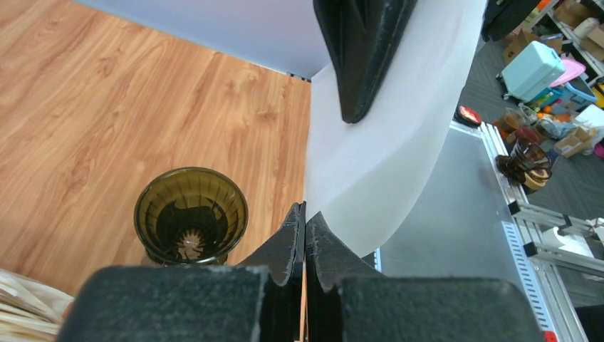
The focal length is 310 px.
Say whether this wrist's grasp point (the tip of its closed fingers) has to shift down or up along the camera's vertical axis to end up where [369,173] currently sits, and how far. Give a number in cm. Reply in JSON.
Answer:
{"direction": "up", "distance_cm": 1.8}

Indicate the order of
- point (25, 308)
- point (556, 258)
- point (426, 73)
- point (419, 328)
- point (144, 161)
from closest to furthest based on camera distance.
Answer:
point (419, 328) < point (426, 73) < point (25, 308) < point (144, 161) < point (556, 258)

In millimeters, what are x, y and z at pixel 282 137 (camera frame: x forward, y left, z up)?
(635, 52, 76)

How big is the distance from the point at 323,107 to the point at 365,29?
0.146 ft

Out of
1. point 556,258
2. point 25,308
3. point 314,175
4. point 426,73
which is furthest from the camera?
point 556,258

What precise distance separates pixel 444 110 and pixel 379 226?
54 millimetres

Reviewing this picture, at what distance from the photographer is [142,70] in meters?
0.602

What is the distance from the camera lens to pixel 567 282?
2.336 ft

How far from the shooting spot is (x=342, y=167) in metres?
0.135

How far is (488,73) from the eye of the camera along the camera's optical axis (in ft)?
10.966

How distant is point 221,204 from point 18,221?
281 millimetres

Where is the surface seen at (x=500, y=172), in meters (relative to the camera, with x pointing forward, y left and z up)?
(0.841, -0.530, 0.003)

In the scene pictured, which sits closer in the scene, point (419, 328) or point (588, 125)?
point (419, 328)

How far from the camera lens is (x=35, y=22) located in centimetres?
57.8

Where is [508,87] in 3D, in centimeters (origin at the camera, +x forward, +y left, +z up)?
(318.5, -209.5, 89.7)

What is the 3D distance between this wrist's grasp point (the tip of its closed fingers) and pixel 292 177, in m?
0.437

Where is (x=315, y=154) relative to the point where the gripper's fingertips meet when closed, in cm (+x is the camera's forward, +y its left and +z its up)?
(0.4, -0.6, 2.7)

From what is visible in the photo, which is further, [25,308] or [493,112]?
[493,112]

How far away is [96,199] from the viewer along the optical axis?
17.33 inches

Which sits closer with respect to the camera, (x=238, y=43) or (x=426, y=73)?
(x=426, y=73)

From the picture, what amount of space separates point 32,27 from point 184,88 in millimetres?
289

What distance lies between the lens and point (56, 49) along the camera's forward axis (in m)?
0.561

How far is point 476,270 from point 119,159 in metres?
0.683

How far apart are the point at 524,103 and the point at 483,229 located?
128.76 inches

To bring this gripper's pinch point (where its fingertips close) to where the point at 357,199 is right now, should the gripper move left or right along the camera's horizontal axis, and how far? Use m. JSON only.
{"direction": "right", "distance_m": 0.022}

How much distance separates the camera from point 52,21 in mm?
595

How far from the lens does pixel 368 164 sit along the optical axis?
124 mm
